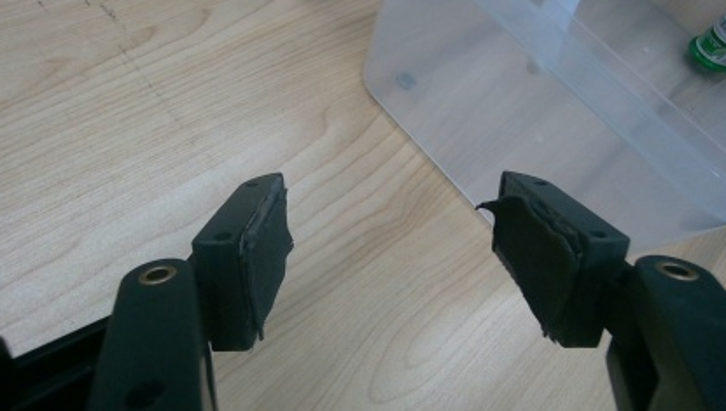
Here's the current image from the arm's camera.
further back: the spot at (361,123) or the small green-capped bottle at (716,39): the small green-capped bottle at (716,39)
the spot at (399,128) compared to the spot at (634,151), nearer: the spot at (634,151)
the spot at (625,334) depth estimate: 68 mm
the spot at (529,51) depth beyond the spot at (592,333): 56 mm
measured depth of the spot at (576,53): 124 mm
